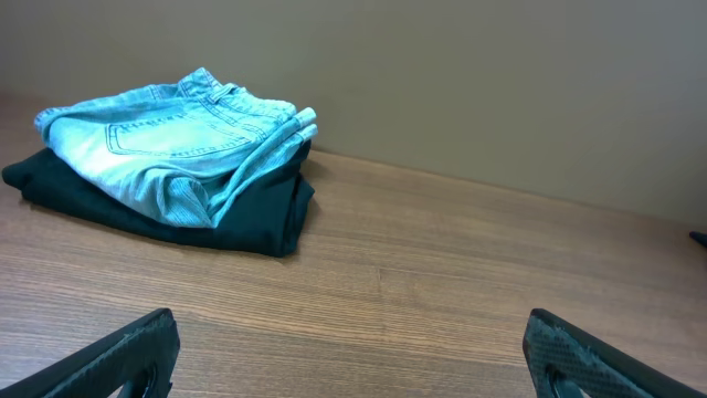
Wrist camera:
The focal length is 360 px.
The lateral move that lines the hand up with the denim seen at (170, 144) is 20.1 cm to the left.
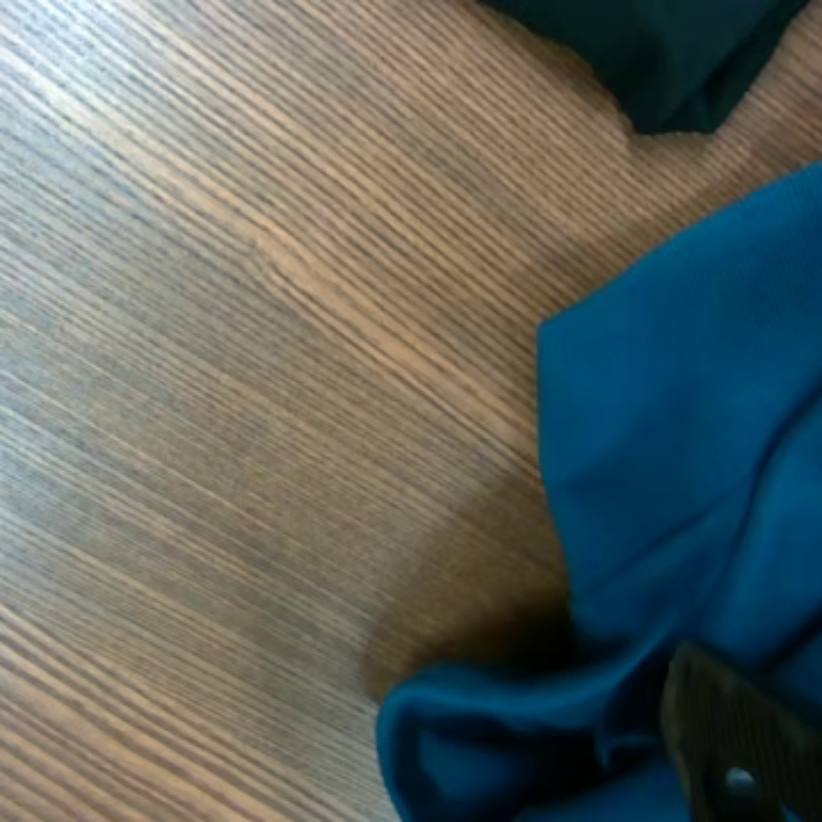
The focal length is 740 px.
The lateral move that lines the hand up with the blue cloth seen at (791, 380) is 12.2 cm to the right.
